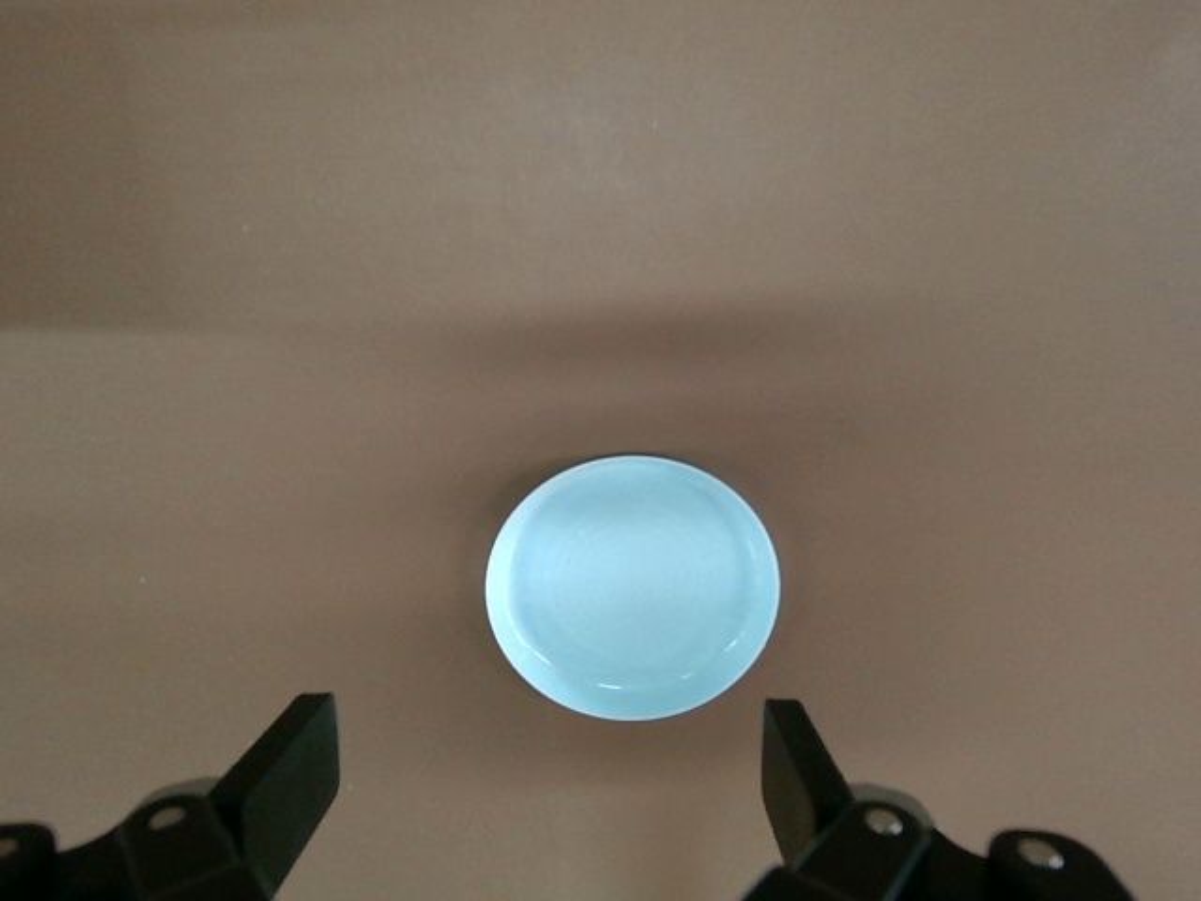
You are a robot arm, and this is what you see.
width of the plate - 18.7 centimeters
